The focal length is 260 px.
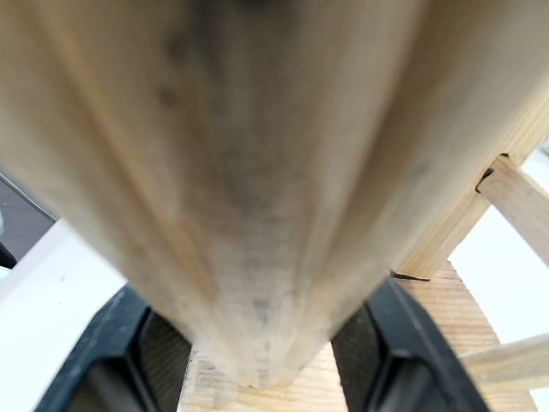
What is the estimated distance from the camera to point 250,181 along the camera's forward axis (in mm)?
42

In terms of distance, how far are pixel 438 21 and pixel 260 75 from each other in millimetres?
23

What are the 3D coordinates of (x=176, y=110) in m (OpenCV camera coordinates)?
(-0.013, -0.015, 0.036)

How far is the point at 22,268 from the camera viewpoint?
24.2 centimetres

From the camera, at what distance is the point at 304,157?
0.132 feet

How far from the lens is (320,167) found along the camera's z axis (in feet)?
0.137

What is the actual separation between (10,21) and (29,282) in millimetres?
282

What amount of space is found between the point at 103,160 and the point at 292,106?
0.030 metres

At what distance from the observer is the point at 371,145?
4.1 cm

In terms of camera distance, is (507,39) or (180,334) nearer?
(507,39)

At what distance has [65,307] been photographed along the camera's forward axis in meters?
0.218

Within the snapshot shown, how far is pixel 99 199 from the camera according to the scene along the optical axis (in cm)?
4.5

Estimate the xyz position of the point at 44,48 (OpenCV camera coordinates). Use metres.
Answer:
(-0.029, -0.022, 0.033)

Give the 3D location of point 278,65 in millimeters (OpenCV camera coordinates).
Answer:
(1, -20, 33)

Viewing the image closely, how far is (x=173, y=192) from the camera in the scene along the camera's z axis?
0.044 meters

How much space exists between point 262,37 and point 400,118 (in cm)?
2.2

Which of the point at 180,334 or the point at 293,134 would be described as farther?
the point at 180,334

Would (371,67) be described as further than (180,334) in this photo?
No

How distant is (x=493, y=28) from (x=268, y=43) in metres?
0.028

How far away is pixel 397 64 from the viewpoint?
0.034m

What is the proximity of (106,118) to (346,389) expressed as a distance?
0.277 ft
